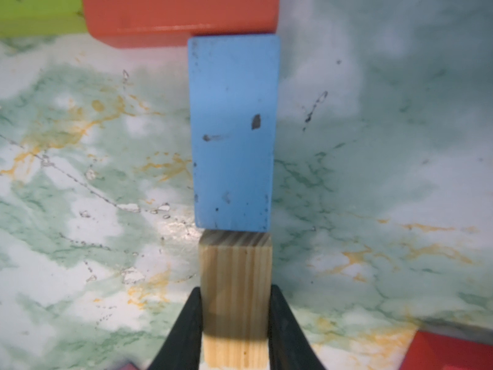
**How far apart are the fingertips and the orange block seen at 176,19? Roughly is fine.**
Something like 10 cm.

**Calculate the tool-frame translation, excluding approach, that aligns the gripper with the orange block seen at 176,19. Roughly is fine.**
The gripper should go 2 cm to the left and 10 cm up.

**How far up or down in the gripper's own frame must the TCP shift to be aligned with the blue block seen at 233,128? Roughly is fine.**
The up/down offset of the blue block seen at 233,128 from the tool axis, in the tool frame, is 7 cm up.

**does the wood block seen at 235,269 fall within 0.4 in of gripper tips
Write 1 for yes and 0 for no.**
0

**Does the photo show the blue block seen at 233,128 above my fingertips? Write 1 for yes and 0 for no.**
1.

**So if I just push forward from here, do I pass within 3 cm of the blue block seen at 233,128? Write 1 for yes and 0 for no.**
0

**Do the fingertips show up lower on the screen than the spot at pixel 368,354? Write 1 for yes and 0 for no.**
0.

